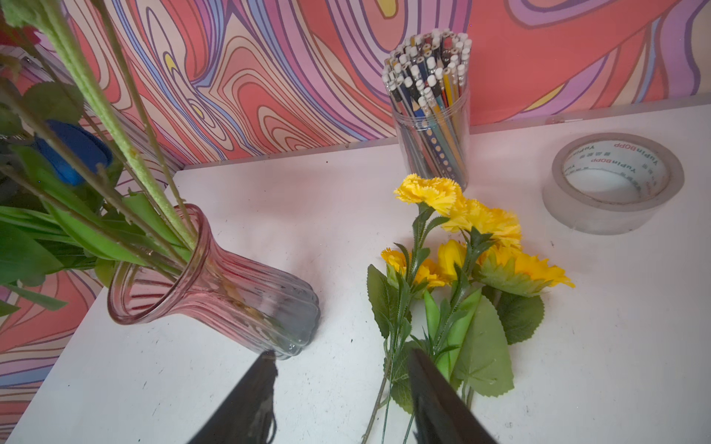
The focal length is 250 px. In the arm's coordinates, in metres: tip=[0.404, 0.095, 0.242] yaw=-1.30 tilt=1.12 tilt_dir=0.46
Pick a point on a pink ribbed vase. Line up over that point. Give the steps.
Pink ribbed vase: pixel (253, 301)
Where the gripper would land: (419, 396)
Gap right in the image ≈ -0.147 m
Gap up in the image ≈ 0.075 m
Image right, in the arm's axes = (cos(yaw), sin(yaw)) = (cos(-1.30), sin(-1.30)) = (0.267, -0.964)
Image up, in the arm's axes = (-sin(yaw), cos(yaw)) = (0.964, 0.267)
Move = gap right · image right + gap up · image up = -0.147 · (0.267, -0.964) + 0.075 · (0.964, 0.267) = (0.033, 0.162) m
Target = tip + move = (0.404, 0.095) + (0.033, 0.162) = (0.437, 0.257) m
Length of the move = √(0.033² + 0.162²) = 0.165 m
Lined up to begin with (within 0.02 m)? 0.165 ≥ 0.02, so no
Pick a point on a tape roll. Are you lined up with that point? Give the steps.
Tape roll: pixel (616, 174)
Where the gripper would land: (419, 396)
Gap right in the image ≈ 0.265 m
Gap up in the image ≈ 0.204 m
Image right, in the arm's axes = (cos(yaw), sin(yaw)) = (cos(-1.30), sin(-1.30)) = (0.267, -0.964)
Image up, in the arm's axes = (-sin(yaw), cos(yaw)) = (0.964, 0.267)
Move = gap right · image right + gap up · image up = 0.265 · (0.267, -0.964) + 0.204 · (0.964, 0.267) = (0.267, -0.201) m
Target = tip + move = (0.404, 0.095) + (0.267, -0.201) = (0.671, -0.106) m
Length of the move = √(0.267² + (-0.201)²) = 0.334 m
Lined up (within 0.02 m)? 0.334 ≥ 0.02, so no
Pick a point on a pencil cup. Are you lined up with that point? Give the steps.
Pencil cup: pixel (433, 136)
Where the gripper would land: (419, 396)
Gap right in the image ≈ 0.068 m
Gap up in the image ≈ 0.225 m
Image right, in the arm's axes = (cos(yaw), sin(yaw)) = (cos(-1.30), sin(-1.30)) = (0.267, -0.964)
Image up, in the arm's axes = (-sin(yaw), cos(yaw)) = (0.964, 0.267)
Move = gap right · image right + gap up · image up = 0.068 · (0.267, -0.964) + 0.225 · (0.964, 0.267) = (0.235, -0.005) m
Target = tip + move = (0.404, 0.095) + (0.235, -0.005) = (0.639, 0.090) m
Length of the move = √(0.235² + (-0.005)²) = 0.235 m
Lined up (within 0.02 m)? 0.235 ≥ 0.02, so no
